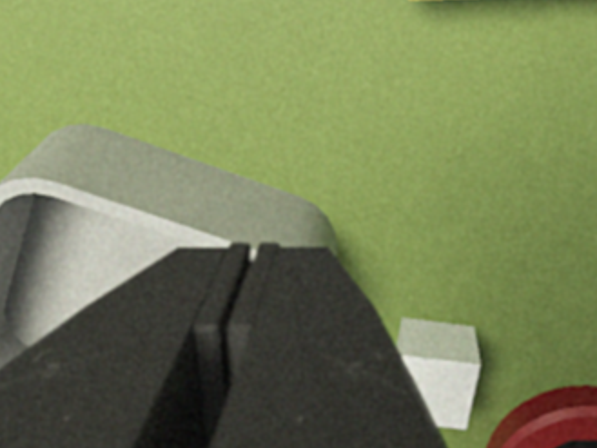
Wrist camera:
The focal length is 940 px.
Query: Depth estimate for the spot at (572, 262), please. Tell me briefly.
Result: Looks like 406 millimetres.
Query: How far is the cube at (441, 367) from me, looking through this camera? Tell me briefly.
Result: About 394 millimetres.
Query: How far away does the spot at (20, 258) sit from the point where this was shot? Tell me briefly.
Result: Roughly 424 millimetres from the viewpoint.
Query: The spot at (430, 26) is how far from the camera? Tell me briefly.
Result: Its depth is about 369 millimetres.
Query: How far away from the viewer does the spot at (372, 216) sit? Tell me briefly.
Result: Somewhere near 405 millimetres.
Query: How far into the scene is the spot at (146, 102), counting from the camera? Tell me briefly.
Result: About 393 millimetres.
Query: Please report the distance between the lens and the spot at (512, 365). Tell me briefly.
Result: Looks like 430 millimetres.
